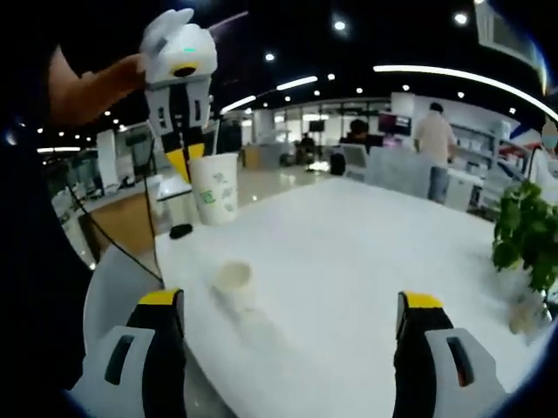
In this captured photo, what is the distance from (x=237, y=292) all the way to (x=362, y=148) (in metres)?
1.988

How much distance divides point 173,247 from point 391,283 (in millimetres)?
638

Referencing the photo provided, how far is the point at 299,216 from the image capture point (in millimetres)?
711

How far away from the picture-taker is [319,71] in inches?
139.67

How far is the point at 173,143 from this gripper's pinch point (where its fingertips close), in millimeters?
201

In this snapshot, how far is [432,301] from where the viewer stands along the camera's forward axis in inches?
2.92

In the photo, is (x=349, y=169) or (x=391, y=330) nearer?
(x=391, y=330)

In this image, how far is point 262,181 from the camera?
443.7 centimetres

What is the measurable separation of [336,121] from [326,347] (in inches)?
249.55

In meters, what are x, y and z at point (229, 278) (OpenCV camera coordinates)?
(-0.091, 0.105, 0.267)

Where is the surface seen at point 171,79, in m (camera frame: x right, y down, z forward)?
(-0.116, -0.131, 0.120)

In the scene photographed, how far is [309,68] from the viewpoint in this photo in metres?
3.401

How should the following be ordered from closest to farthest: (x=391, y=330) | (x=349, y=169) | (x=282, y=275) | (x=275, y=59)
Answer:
(x=391, y=330)
(x=282, y=275)
(x=349, y=169)
(x=275, y=59)

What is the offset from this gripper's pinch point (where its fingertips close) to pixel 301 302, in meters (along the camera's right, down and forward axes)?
(0.016, 0.127, 0.209)

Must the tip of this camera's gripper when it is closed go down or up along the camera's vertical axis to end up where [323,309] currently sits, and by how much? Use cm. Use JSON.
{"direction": "down", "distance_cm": 13.5}

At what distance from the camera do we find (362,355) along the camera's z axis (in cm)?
21.2

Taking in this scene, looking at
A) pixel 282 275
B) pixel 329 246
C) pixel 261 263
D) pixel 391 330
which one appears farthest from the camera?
pixel 329 246

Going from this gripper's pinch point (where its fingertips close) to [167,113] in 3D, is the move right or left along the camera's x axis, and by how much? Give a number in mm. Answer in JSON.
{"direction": "left", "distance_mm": 146}

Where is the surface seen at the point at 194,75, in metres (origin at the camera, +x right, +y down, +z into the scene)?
(-0.095, -0.140, 0.133)

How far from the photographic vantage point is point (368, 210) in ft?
2.446

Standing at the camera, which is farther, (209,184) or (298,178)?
(298,178)

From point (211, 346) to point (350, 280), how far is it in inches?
12.63

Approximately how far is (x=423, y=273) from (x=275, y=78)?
5.273 meters

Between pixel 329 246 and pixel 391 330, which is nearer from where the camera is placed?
pixel 391 330

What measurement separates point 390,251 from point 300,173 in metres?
4.724

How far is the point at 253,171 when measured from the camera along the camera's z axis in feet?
18.041

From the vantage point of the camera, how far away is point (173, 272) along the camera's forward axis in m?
0.409
